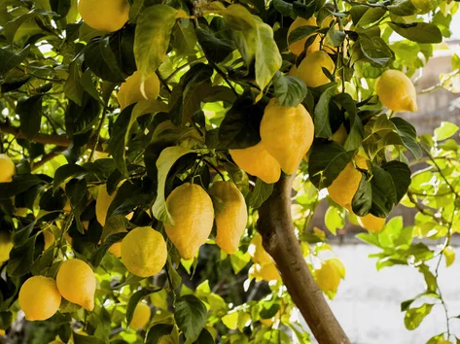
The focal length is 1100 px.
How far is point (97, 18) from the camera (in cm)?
134.4
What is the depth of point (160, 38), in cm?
121.0
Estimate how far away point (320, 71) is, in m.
1.382
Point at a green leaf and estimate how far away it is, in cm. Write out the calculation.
Position in the image: (161, 181)
Endpoints: (159, 220), (172, 147)
Apparent size = √((172 - 159)² + (220 - 147)²) = 74 px
True size ≈ 8.8 cm
Distance = focal length · true size / apparent size = 1100 · 8.8 / 74 = 130.8 cm
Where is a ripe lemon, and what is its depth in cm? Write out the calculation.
Position in the image: (190, 219)
Endpoints: (188, 258), (191, 184)
Apparent size = √((191 - 188)² + (258 - 184)²) = 74 px
True size ≈ 9.5 cm
Distance = focal length · true size / apparent size = 1100 · 9.5 / 74 = 141.2 cm
